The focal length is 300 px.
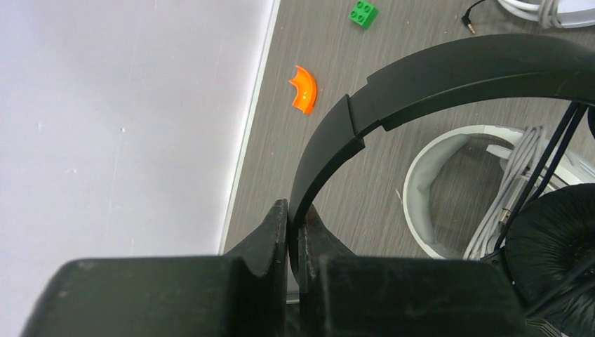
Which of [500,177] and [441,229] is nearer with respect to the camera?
[500,177]

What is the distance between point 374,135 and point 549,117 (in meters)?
0.213

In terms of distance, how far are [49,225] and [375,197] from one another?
0.478 meters

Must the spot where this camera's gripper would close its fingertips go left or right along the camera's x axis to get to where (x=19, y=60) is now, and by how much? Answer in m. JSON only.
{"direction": "left", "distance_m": 0.330}

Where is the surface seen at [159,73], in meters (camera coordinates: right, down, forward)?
(-0.222, -0.157, 0.487)

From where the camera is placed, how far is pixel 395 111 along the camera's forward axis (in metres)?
0.086

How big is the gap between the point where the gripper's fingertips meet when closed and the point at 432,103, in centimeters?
8.5

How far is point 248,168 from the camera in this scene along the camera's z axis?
63.1 centimetres

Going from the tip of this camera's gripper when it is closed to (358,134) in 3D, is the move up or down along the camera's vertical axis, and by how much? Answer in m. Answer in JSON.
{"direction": "up", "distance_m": 0.029}

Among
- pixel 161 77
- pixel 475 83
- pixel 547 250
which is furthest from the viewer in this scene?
pixel 161 77

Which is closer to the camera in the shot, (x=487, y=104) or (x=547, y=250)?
(x=547, y=250)

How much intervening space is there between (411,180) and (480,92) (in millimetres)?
333

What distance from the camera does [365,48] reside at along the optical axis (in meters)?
0.484

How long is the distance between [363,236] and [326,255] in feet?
1.374

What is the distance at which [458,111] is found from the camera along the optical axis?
0.403 metres

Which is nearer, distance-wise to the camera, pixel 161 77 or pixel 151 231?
pixel 161 77

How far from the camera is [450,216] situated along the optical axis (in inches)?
15.97

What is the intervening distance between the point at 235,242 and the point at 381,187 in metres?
0.345

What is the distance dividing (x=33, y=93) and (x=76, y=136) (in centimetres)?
7.2

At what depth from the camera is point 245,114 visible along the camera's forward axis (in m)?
0.639

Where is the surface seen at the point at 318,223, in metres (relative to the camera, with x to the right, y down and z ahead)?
(0.008, 0.019, 0.109)

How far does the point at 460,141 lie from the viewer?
36.2cm

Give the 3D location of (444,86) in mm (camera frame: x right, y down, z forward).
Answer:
(40, -23, 82)

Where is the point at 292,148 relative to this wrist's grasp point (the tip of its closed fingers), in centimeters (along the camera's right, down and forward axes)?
(-0.6, -5.9, 41.6)

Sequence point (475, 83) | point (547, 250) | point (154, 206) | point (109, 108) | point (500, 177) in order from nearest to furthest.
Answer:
point (475, 83)
point (547, 250)
point (500, 177)
point (109, 108)
point (154, 206)

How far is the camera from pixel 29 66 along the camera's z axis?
0.367 m

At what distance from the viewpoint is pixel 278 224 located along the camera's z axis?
0.106 meters
